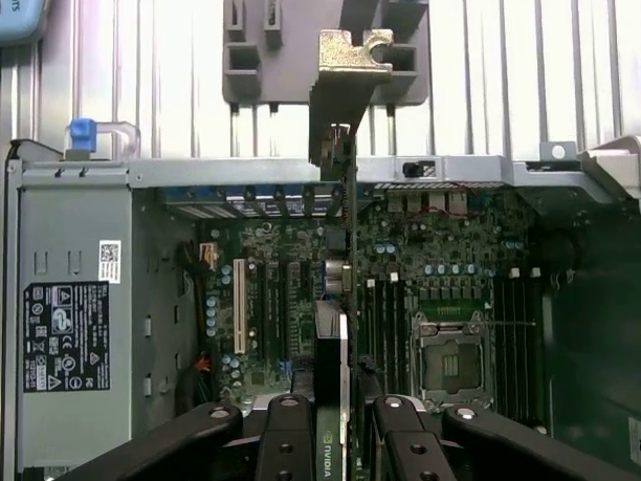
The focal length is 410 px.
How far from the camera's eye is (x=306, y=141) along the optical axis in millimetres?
423

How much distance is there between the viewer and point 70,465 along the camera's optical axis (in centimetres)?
23.9

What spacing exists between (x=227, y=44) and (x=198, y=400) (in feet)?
1.045

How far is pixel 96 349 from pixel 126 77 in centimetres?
30.1

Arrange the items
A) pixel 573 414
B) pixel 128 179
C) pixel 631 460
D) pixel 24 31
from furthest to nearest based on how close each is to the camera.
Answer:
pixel 24 31, pixel 573 414, pixel 631 460, pixel 128 179

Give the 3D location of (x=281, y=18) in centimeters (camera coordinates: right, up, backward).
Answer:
(-3.9, 22.2, -41.1)

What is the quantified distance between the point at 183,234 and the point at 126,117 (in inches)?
6.22

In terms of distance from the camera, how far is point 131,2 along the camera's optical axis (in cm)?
42.4

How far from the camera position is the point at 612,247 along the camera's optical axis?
305 mm

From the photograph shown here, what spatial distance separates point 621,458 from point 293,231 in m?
0.316

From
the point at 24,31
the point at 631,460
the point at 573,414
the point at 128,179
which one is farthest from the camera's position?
the point at 24,31

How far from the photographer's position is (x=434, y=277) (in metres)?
0.400

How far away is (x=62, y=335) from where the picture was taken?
24.1 centimetres

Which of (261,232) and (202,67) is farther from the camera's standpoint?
(202,67)

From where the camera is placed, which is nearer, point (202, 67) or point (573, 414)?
point (573, 414)

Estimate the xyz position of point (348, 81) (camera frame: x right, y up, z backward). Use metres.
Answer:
(0.008, 0.047, -0.122)

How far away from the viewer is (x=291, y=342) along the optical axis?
1.284 feet

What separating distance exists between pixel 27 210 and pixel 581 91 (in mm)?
515

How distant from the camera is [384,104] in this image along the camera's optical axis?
0.429m

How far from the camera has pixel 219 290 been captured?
0.390 metres

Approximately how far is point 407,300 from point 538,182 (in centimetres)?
17.0

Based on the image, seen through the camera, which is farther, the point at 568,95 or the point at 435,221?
the point at 568,95

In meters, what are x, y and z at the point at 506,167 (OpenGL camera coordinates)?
(0.117, 0.046, -0.261)
